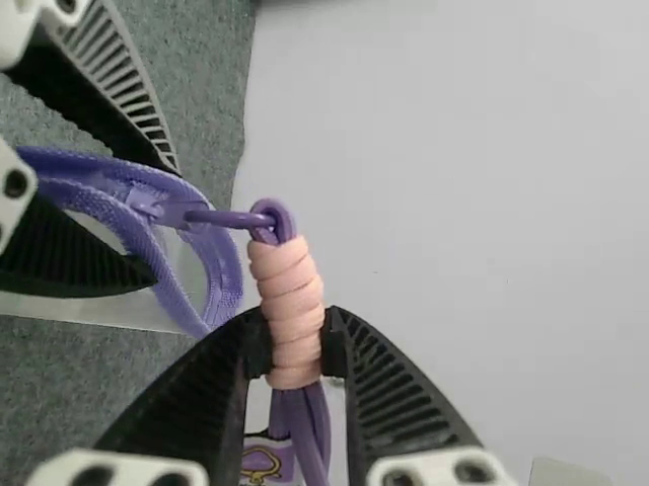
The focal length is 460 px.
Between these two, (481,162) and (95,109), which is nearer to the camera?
(95,109)

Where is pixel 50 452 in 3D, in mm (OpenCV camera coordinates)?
(-216, 159, 347)

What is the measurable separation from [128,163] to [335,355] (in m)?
0.082

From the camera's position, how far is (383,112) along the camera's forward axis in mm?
477

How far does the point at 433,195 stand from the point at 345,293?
13.2 centimetres

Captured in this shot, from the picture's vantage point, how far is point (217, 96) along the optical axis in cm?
49.6

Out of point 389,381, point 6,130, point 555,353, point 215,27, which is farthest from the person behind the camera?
point 215,27

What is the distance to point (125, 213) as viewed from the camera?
0.424 ft

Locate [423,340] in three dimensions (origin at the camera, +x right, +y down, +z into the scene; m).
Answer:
(0.084, 0.092, 0.434)

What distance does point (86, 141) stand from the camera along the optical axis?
0.360 metres

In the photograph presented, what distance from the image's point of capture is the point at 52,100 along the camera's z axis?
0.372ft

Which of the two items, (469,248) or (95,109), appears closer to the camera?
(95,109)

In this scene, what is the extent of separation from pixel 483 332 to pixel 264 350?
0.346m

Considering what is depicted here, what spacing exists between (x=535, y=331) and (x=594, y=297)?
56 millimetres

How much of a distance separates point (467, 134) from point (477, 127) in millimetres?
10

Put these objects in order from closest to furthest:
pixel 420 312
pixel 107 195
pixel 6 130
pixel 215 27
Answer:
pixel 107 195 < pixel 6 130 < pixel 420 312 < pixel 215 27

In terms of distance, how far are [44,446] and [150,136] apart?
323mm

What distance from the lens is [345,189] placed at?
483 mm

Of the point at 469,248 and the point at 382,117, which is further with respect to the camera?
the point at 382,117

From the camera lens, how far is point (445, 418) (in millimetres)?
86

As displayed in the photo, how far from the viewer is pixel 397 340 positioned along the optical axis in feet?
1.455

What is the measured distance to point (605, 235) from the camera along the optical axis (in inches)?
15.40

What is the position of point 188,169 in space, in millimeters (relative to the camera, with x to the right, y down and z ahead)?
(-148, -75, 464)
